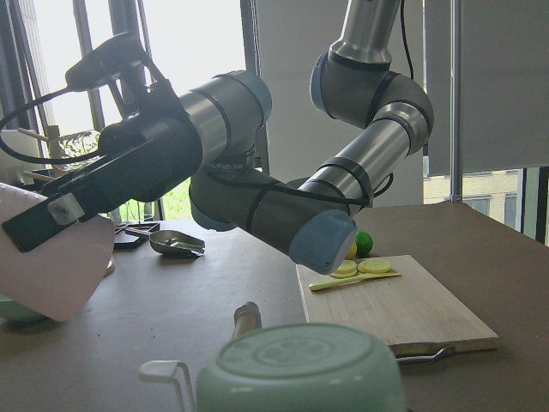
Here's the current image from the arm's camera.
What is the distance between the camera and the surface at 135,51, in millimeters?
About 362 millimeters.
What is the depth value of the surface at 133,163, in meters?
Around 0.348 meters.
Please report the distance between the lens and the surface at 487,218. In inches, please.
Close to 43.6 inches.
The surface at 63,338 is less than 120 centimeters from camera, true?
Yes
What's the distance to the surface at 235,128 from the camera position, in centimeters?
Looks like 43.3 centimeters.
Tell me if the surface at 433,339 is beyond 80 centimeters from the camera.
No
